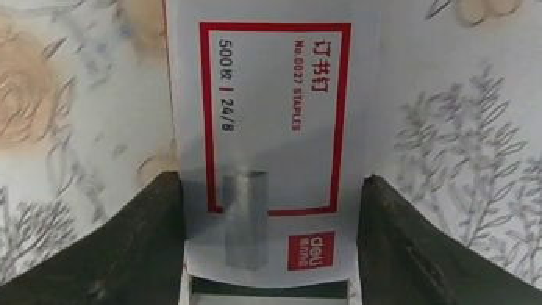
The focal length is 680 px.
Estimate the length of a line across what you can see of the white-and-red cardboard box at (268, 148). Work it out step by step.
True span ≈ 3.6 cm
Edges: (178, 148), (364, 148)
Apparent span = 364 − 178 = 186 px
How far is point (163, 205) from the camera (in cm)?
12.1
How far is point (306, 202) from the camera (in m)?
0.14
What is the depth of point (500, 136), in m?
0.17
